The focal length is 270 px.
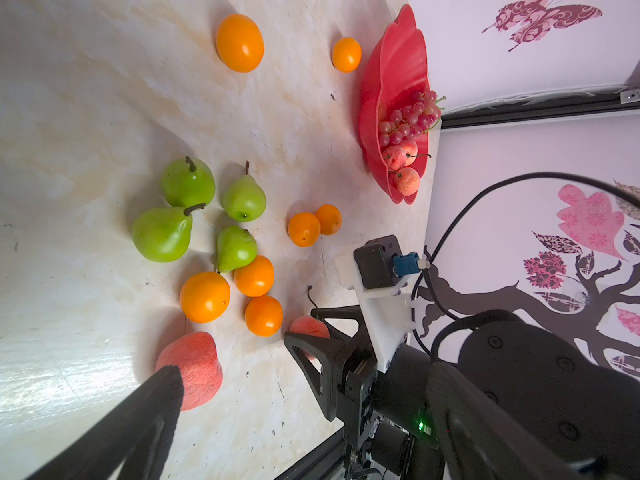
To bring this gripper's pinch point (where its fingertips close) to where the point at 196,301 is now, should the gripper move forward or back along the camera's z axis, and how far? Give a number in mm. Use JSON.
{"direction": "forward", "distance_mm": 74}

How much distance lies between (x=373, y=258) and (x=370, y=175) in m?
0.255

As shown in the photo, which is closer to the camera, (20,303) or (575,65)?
(20,303)

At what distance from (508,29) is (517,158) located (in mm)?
315

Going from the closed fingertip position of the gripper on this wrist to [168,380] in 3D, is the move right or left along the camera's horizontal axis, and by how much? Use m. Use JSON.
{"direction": "left", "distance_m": 0.043}

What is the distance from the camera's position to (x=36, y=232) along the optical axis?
118 mm

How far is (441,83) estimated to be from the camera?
0.739 metres

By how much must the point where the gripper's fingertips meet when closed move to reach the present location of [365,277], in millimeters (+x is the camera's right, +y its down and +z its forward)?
(41, -20, 115)

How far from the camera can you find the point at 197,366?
0.162m

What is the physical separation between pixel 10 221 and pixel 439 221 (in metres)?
0.886

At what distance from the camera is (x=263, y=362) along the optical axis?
26.6 cm

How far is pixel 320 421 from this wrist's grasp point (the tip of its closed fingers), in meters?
0.339

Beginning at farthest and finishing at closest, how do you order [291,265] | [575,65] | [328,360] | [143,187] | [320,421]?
[575,65] > [320,421] > [291,265] > [328,360] > [143,187]

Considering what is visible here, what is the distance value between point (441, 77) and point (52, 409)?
890 millimetres

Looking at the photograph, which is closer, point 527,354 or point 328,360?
point 527,354

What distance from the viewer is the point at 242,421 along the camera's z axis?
251 mm

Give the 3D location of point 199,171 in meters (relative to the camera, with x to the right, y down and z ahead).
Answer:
(-0.071, -0.038, 0.150)

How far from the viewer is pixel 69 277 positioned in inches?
5.14

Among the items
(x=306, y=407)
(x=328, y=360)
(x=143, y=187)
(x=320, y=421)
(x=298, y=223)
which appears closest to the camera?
(x=143, y=187)

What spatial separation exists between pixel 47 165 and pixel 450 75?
84.6cm

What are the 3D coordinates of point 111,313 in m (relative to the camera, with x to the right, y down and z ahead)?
(-0.121, 0.040, 0.149)

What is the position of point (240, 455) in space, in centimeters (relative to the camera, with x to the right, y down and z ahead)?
(-7.6, 18.9, 25.4)

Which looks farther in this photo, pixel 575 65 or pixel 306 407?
pixel 575 65

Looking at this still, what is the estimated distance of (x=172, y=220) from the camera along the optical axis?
14.4cm

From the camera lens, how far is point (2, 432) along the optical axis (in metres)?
0.118

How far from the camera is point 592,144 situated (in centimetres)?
69.7

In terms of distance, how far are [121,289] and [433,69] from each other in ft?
2.646
